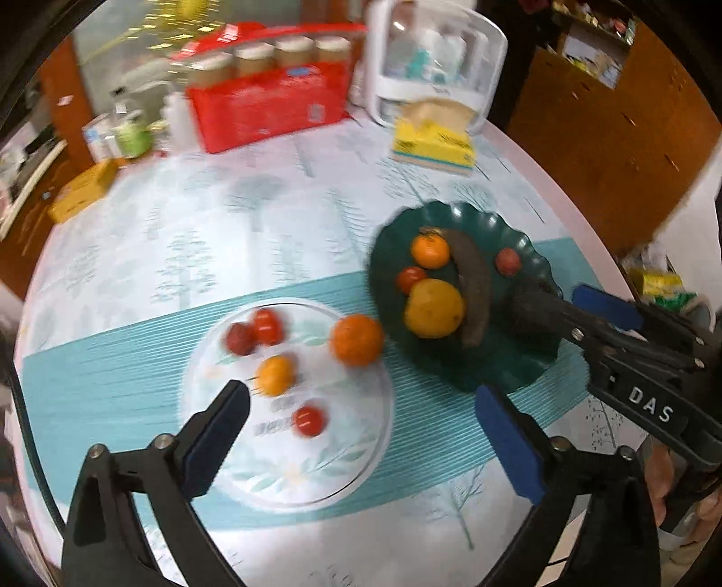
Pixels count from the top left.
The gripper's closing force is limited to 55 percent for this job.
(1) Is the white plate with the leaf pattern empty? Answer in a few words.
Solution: No, it isn't.
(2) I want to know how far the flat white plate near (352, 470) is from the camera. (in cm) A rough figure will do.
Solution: ~20 cm.
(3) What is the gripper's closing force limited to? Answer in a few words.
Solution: 55 percent
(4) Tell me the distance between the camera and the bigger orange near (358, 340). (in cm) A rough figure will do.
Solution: ~22 cm.
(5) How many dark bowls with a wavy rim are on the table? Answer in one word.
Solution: One
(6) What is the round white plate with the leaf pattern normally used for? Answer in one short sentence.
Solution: It is normally used for serving or holding food.
